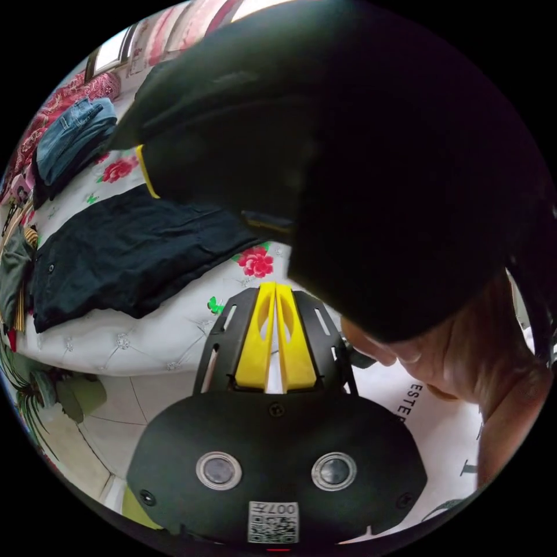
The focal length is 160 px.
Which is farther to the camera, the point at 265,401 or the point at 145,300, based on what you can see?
the point at 145,300

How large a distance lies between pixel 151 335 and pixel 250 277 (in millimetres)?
204

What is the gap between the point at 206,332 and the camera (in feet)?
0.80

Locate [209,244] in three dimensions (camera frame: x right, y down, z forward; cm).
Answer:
(-12.8, -6.7, 26.0)

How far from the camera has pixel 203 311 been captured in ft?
0.82

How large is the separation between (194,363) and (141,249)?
22.0 centimetres

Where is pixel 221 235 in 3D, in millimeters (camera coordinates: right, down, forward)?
(-112, -86, 278)

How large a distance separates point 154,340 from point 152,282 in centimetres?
9.6

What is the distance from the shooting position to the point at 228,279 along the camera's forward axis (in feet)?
0.91

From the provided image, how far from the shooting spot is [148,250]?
0.740ft

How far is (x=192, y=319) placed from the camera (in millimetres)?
240

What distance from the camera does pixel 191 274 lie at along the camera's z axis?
0.24 m

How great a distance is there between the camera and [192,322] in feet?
0.78

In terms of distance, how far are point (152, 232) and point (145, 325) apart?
0.17 meters

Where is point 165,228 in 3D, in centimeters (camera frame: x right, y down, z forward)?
(-21.9, -10.1, 24.6)

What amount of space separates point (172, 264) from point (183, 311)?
0.08m

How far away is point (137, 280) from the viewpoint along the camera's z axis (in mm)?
184

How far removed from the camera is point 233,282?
280mm

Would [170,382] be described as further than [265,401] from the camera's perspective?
Yes

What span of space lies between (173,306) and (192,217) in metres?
0.17
